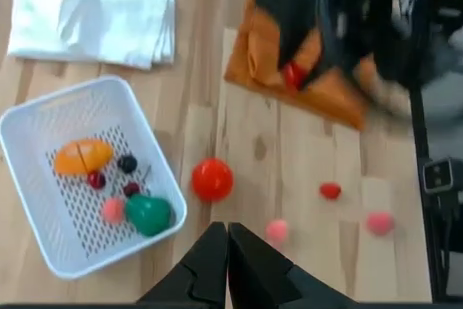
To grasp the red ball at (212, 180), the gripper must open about 5.3 centimeters.
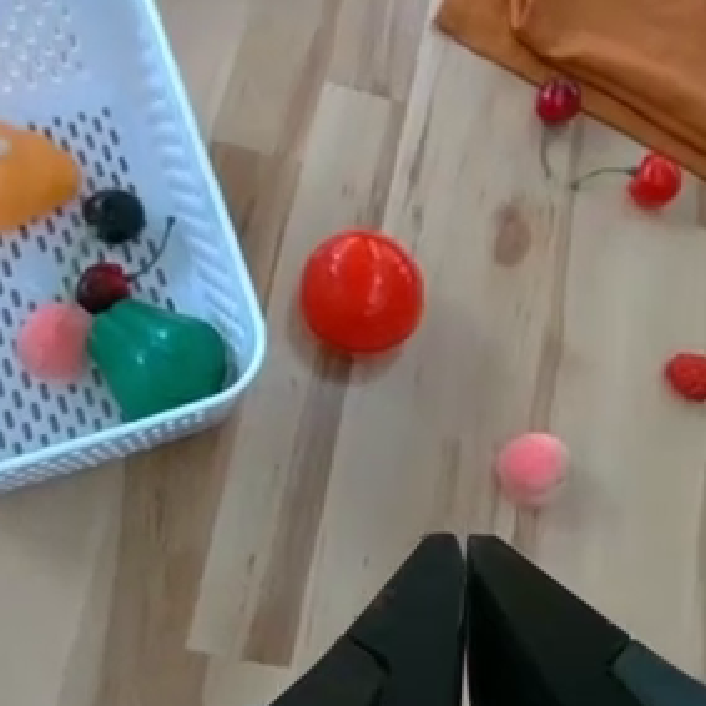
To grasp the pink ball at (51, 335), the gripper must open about 2.6 centimeters.
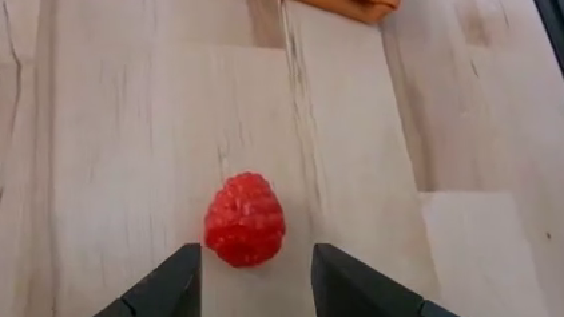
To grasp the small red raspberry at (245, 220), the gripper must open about 2.3 centimeters.
